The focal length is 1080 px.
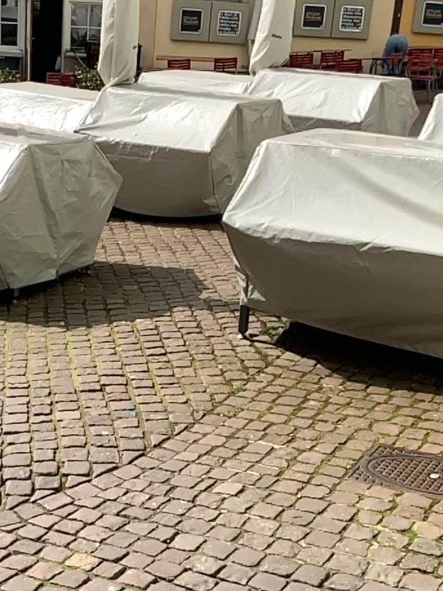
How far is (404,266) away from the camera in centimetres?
461

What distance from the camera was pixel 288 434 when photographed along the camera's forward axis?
14.2 feet

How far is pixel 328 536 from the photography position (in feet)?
11.4

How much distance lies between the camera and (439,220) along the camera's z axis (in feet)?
15.9

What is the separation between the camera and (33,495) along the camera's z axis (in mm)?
3760

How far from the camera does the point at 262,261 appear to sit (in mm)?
4938

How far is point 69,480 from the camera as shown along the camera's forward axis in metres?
3.89

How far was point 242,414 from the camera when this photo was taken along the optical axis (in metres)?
4.53

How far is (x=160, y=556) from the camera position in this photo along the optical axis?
3328 mm
